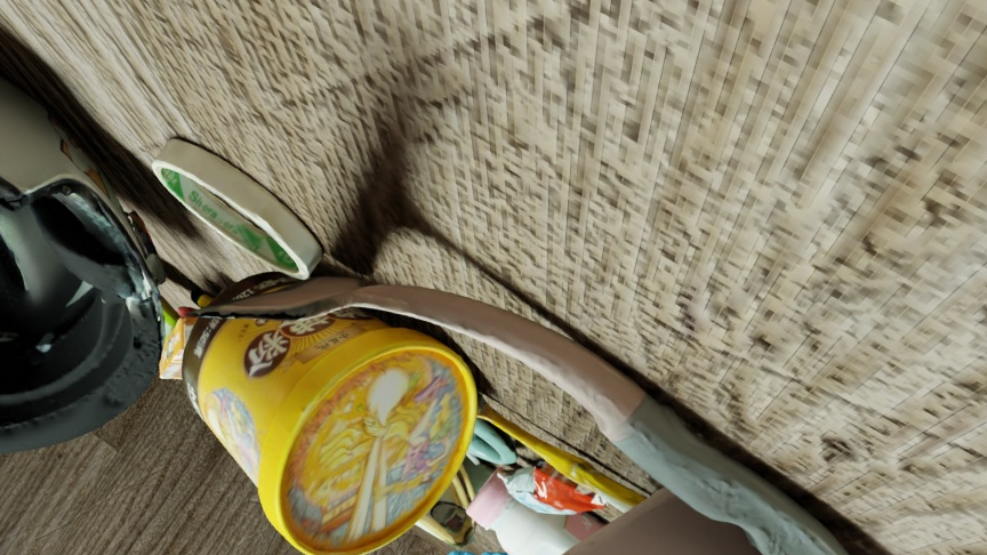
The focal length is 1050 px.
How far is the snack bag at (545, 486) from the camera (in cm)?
61.7
